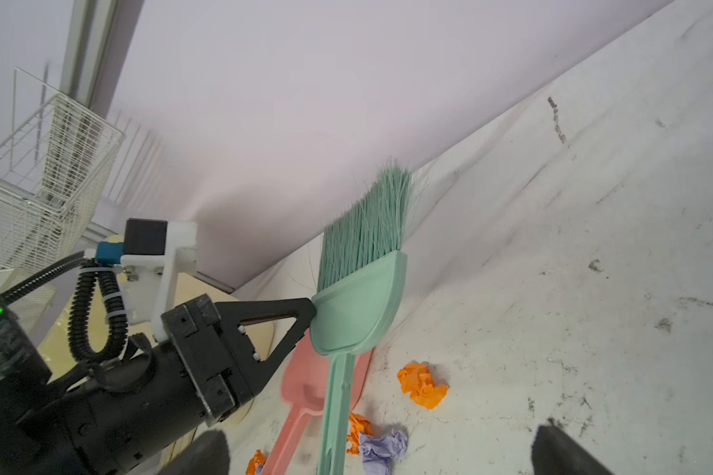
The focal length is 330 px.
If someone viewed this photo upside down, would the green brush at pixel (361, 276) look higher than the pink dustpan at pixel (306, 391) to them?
no
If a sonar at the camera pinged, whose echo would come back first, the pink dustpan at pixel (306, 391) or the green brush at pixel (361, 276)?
the green brush
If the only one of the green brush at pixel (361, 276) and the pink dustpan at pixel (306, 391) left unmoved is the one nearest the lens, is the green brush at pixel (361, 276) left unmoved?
yes
